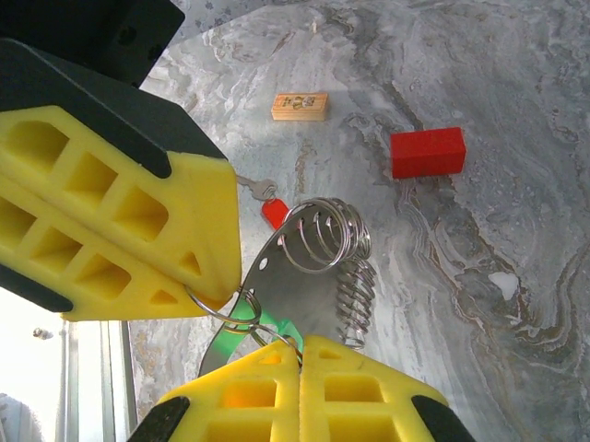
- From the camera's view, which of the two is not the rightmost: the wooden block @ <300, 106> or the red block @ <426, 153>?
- the wooden block
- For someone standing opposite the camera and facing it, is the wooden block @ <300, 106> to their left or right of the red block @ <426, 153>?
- right
